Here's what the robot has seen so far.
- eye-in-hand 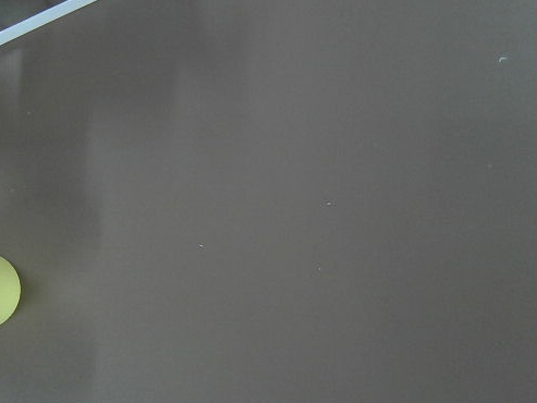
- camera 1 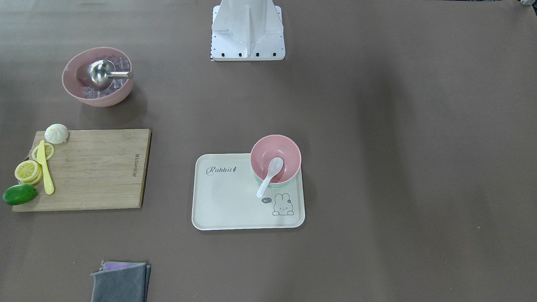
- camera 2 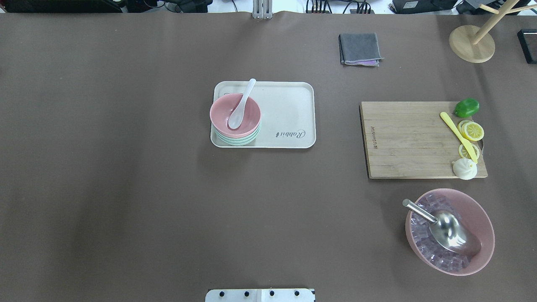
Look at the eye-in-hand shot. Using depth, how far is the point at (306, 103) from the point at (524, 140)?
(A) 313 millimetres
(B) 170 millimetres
B

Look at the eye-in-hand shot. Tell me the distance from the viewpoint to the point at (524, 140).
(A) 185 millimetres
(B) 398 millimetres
B

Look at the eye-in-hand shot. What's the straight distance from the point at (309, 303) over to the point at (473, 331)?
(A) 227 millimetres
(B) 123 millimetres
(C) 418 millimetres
B

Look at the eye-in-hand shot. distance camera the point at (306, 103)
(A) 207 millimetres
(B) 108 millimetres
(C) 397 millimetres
C

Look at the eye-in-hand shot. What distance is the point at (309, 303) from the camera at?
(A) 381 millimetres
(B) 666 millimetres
A

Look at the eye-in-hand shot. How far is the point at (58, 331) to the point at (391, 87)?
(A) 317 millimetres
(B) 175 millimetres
A

